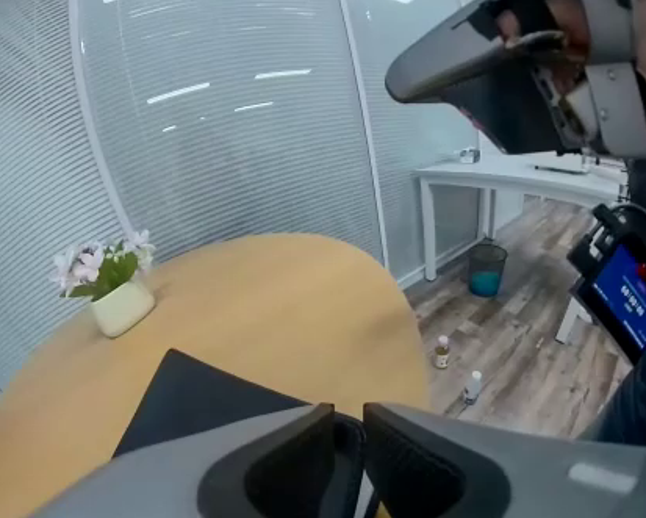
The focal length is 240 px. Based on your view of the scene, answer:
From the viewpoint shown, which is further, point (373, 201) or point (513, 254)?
point (513, 254)

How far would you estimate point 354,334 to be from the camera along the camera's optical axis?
0.247 m

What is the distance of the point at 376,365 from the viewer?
20.1 centimetres

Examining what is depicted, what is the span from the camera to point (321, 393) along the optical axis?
18.7 cm

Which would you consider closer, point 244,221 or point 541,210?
point 244,221

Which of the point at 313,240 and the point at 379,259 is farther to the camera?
the point at 379,259

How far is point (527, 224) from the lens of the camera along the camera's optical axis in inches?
77.62

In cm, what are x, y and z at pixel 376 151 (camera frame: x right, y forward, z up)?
(26.7, 117.8, 57.0)

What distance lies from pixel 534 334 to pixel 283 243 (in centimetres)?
125.8

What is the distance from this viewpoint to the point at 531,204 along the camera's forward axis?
2.474 metres

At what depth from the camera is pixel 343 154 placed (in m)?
1.097

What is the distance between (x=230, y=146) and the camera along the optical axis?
866mm

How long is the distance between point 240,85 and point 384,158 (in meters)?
0.772

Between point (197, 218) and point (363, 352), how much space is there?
87.9cm

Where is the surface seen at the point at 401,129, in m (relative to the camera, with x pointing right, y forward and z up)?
(0.419, 1.213, 0.737)

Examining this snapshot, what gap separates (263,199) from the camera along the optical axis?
0.982m

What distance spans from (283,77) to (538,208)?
3212 mm

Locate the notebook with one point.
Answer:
(199, 402)
